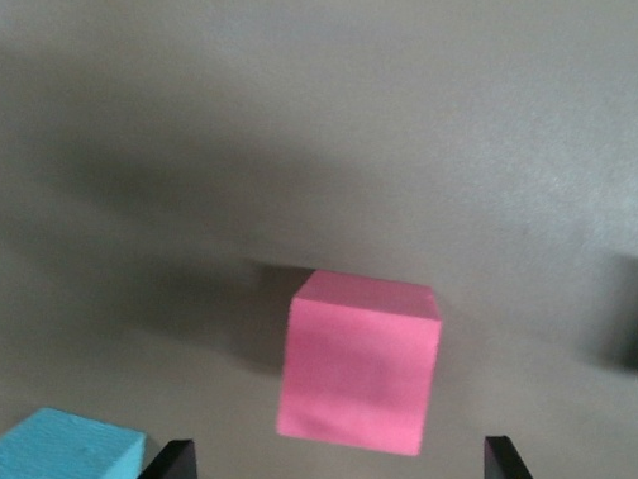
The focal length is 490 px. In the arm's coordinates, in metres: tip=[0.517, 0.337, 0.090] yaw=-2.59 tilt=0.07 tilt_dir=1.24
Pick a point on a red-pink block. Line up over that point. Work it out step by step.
Red-pink block: pixel (360, 363)
Going straight down, the gripper lands at: (351, 397)
Offset right in the image ~ 0.004 m
Offset up in the image ~ 0.014 m
Image right, in the arm's axes = (cos(yaw), sin(yaw)) = (cos(-2.59), sin(-2.59)) = (-0.852, -0.524)
Image up, in the arm's axes = (-sin(yaw), cos(yaw)) = (0.524, -0.852)
Move = offset right * image right + offset up * image up = 0.004 * (-0.852, -0.524) + 0.014 * (0.524, -0.852) = (0.004, -0.014) m
New position = tip + move = (0.517, 0.337) + (0.004, -0.014) = (0.521, 0.323) m
Length of the move = sqrt(0.004**2 + (-0.014)**2) = 0.015 m
Already lined up (within 0.02 m)? 0.015 < 0.02, so yes
